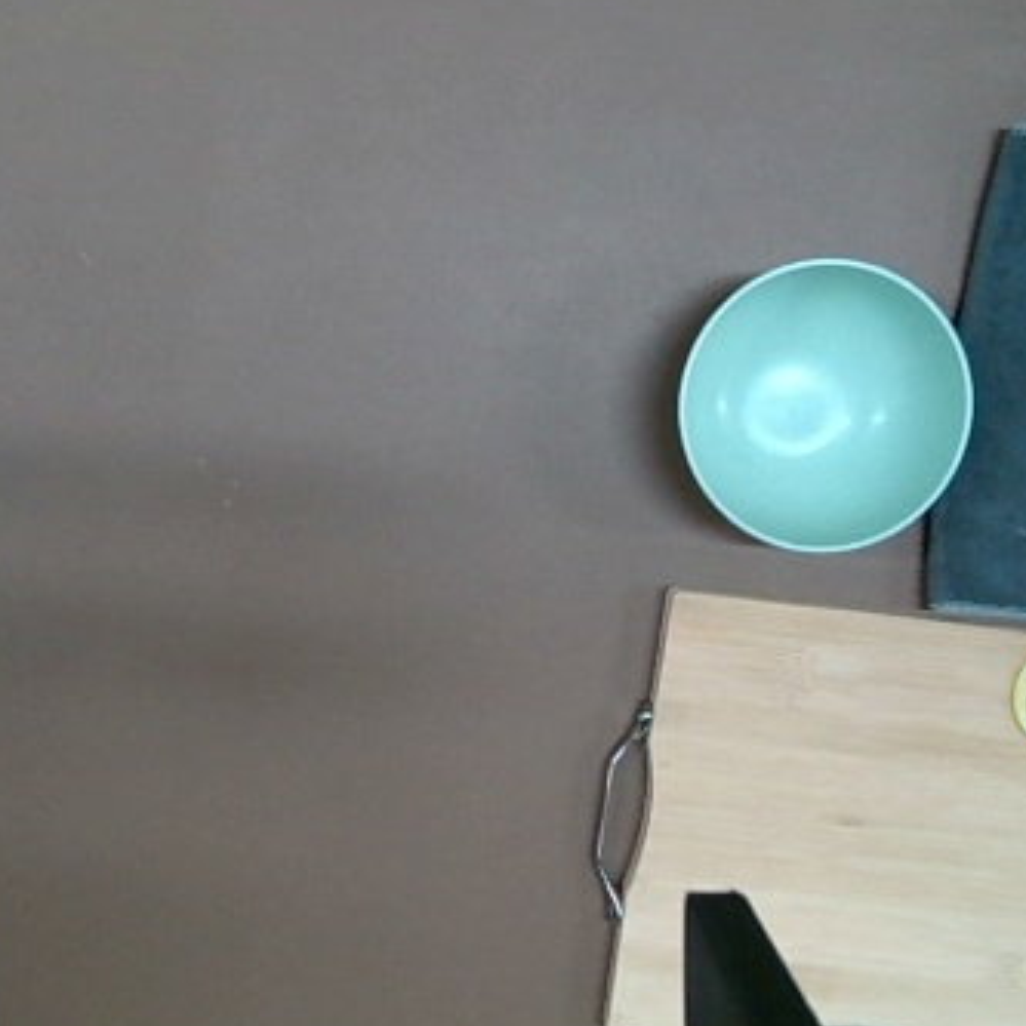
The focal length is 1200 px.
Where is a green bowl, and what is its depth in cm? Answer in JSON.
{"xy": [827, 389], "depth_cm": 57.9}
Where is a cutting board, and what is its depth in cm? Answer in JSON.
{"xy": [842, 765], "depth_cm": 59.8}
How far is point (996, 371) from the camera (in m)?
0.58
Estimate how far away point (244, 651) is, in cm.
60.8
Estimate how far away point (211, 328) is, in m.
0.59
